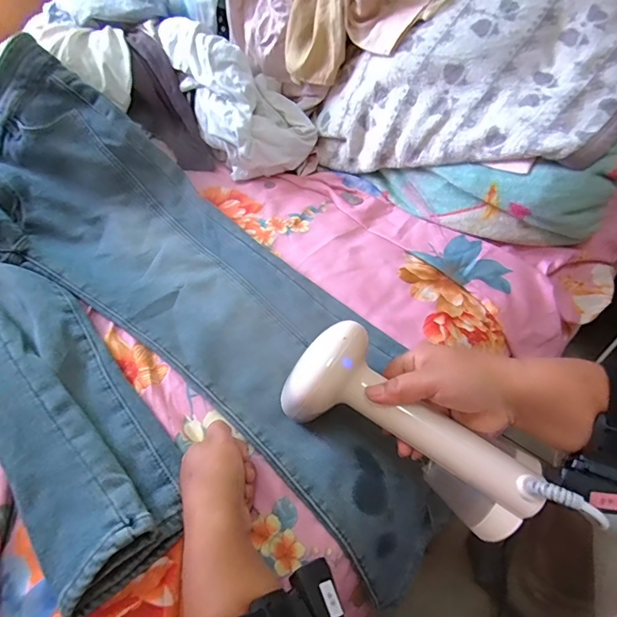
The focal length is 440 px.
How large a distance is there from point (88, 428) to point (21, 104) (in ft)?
1.765

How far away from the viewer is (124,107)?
2.400ft

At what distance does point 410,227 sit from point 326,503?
15.56 inches

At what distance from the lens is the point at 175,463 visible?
432 millimetres

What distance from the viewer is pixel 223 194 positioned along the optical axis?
0.715m

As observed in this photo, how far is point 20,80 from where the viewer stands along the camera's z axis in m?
0.673

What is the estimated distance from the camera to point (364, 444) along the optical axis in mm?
463

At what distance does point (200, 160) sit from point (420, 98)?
38.5 centimetres

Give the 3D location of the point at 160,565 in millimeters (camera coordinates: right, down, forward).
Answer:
(-130, 226, 387)

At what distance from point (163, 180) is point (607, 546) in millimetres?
749

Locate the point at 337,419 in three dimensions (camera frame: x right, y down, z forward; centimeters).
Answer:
(3.1, 12.0, 47.4)

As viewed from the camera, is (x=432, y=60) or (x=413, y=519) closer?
(x=413, y=519)

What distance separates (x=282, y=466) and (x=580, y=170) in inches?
18.68

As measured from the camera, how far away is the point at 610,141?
1.713 feet

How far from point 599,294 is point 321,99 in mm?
529

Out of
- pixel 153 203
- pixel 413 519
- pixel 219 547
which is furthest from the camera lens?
pixel 153 203

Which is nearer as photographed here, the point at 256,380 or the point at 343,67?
the point at 256,380

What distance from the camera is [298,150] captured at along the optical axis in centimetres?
71.7

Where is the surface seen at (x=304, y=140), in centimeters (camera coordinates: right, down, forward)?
(-0.6, -27.6, 72.8)

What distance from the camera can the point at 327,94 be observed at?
73.3 cm

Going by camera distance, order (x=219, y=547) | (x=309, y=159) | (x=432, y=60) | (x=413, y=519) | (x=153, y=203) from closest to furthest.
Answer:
(x=219, y=547)
(x=413, y=519)
(x=432, y=60)
(x=153, y=203)
(x=309, y=159)

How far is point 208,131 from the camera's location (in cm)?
71.6

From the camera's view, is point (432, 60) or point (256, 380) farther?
point (432, 60)
